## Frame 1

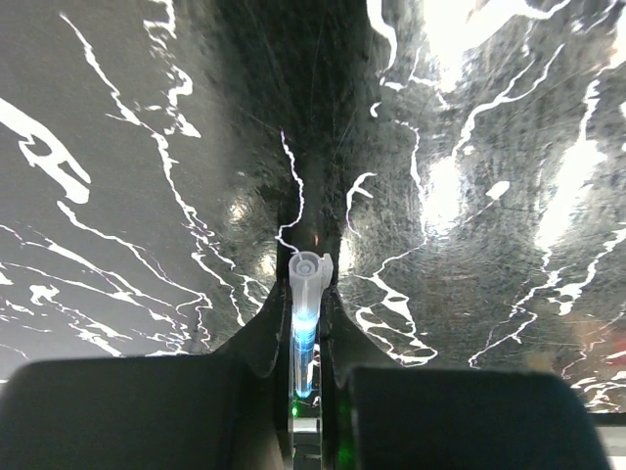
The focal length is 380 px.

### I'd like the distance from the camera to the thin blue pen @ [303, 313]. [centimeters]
14.7 cm

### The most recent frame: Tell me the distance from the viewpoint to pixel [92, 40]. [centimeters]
7.7 cm

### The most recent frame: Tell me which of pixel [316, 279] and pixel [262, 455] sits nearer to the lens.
Pixel [262, 455]

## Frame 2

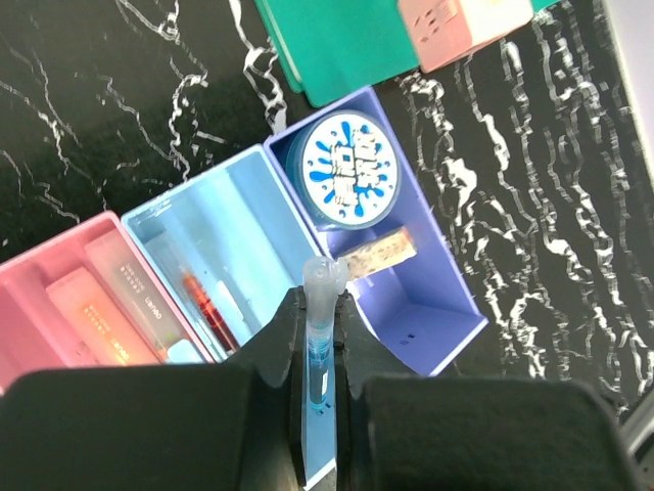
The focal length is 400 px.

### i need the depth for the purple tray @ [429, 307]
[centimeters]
30.0 cm

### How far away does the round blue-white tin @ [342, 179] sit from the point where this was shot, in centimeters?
21.4 cm

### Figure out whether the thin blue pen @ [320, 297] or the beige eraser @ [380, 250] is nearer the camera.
The thin blue pen

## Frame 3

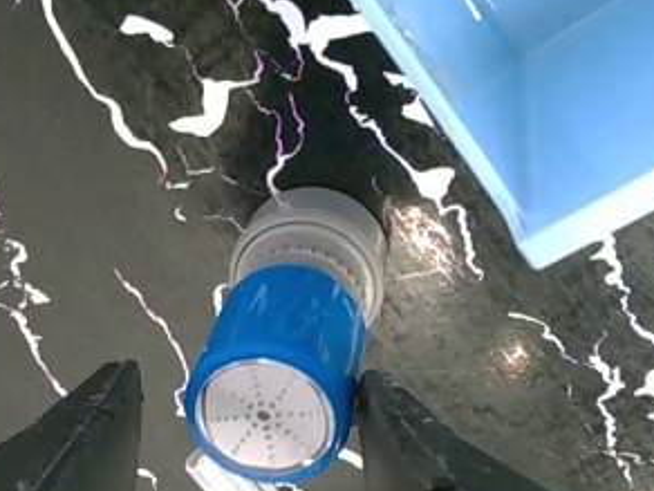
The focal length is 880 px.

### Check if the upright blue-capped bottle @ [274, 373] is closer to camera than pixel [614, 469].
Yes

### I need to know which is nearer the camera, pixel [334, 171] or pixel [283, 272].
Pixel [283, 272]

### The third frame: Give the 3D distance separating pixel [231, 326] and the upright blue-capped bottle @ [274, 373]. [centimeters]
1.3 cm

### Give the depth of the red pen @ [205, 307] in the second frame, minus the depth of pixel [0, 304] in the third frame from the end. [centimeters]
7.6 cm

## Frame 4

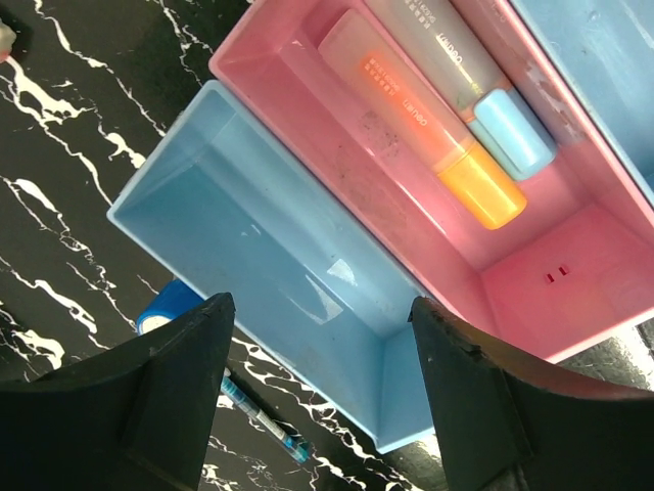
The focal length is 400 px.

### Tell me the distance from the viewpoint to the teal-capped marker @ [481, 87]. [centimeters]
16.5 cm

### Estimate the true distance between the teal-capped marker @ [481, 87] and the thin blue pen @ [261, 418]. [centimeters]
26.0 cm

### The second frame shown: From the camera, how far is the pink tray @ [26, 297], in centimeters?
21.7 cm

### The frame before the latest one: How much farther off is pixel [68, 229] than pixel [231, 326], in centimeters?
5.8 cm

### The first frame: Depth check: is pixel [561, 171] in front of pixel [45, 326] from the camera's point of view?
Yes

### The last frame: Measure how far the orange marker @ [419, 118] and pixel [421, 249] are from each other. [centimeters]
5.7 cm

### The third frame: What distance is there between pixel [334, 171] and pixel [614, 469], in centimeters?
9.9 cm

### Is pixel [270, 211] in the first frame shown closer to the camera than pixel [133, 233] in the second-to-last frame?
Yes

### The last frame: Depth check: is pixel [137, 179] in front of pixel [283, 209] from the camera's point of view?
Yes

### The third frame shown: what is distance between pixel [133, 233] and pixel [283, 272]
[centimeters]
5.9 cm

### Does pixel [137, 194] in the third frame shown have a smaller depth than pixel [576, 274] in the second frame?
Yes

